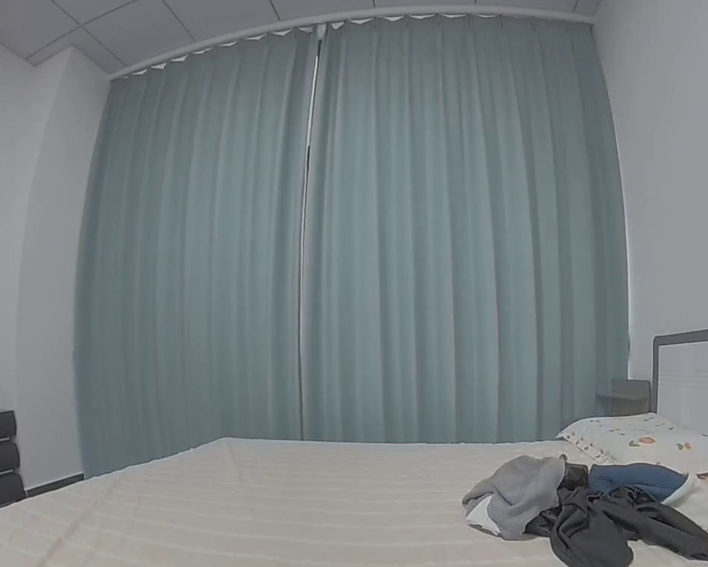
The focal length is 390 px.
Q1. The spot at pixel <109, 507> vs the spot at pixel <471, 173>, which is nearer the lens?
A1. The spot at pixel <109, 507>.

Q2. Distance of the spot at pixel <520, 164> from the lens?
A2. 1.99 metres.

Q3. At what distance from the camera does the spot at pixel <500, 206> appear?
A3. 1.96 metres.

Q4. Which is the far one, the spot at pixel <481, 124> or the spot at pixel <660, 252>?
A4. The spot at pixel <481, 124>.

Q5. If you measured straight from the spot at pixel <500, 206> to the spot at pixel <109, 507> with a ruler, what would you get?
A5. 2.01 metres.

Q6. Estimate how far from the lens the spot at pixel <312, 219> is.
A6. 2.14 metres.

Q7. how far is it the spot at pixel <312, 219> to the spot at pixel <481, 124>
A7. 1.05 metres.

